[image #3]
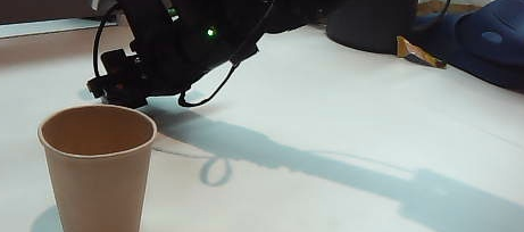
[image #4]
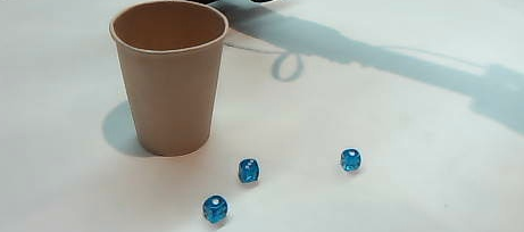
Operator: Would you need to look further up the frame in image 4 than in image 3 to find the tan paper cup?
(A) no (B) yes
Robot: B
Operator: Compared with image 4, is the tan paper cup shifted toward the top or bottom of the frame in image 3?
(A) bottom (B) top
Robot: A
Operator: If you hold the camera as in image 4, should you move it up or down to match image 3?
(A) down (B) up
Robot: B
